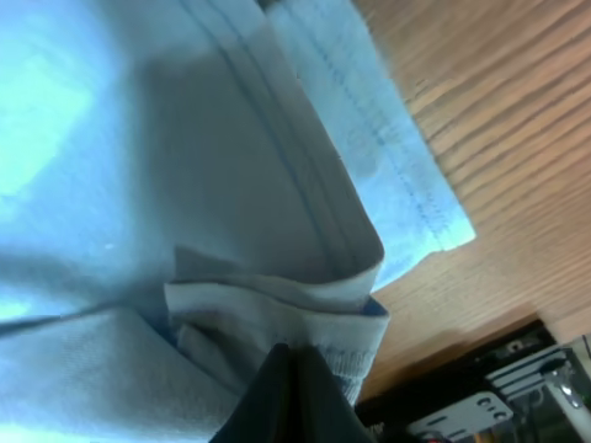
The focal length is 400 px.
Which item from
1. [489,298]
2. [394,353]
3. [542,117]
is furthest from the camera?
[394,353]

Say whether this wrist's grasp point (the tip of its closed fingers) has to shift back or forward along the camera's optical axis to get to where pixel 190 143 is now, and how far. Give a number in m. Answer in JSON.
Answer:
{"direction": "forward", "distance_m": 0.047}

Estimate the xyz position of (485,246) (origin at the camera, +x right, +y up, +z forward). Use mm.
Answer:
(99, -13, 208)

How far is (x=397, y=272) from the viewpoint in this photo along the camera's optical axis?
18.9 centimetres

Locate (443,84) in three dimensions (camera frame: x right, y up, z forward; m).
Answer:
(0.053, 0.049, 0.143)

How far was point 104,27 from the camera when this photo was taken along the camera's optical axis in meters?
0.113

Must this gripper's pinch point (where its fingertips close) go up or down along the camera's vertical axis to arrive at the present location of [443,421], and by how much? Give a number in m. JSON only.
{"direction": "down", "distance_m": 0.109}

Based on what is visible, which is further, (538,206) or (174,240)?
(538,206)

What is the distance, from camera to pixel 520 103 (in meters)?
0.154

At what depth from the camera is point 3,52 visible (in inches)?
4.47

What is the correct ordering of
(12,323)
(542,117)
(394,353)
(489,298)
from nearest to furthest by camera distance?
1. (542,117)
2. (12,323)
3. (489,298)
4. (394,353)

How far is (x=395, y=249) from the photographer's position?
0.183 metres

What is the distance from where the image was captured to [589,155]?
0.581ft

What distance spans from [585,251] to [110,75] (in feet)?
0.828

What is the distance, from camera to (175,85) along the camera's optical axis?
0.421 ft

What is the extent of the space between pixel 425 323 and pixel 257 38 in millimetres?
198

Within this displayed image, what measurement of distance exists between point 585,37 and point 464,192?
7.1cm

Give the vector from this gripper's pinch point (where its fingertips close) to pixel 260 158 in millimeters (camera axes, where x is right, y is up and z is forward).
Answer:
(-12, 57, 50)

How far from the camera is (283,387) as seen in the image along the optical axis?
7.1cm

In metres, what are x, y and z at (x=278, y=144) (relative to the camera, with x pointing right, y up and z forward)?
(-0.006, 0.027, 0.142)

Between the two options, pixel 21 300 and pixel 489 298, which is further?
pixel 489 298

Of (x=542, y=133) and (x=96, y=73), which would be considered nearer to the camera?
(x=96, y=73)

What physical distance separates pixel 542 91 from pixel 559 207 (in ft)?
0.238

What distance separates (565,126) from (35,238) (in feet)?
0.724

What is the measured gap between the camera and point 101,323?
186mm

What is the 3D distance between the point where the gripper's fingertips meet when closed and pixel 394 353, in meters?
0.194
